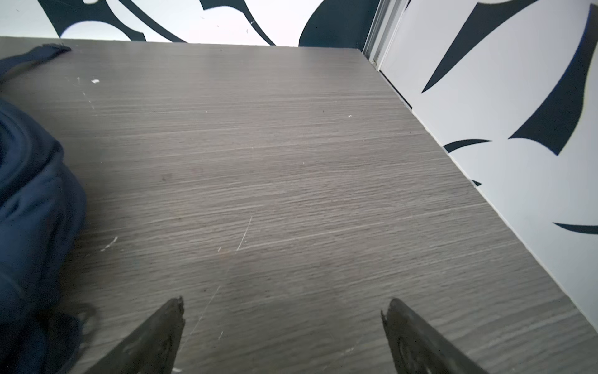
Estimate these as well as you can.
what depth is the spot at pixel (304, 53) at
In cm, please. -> 37.6 centimetres
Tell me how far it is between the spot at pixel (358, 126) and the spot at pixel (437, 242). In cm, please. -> 14.9 centimetres
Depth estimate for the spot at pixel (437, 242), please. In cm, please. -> 17.9 centimetres
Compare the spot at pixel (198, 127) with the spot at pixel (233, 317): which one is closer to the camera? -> the spot at pixel (233, 317)
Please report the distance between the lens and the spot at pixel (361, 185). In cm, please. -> 20.5 centimetres
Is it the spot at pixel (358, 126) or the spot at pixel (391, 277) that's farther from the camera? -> the spot at pixel (358, 126)
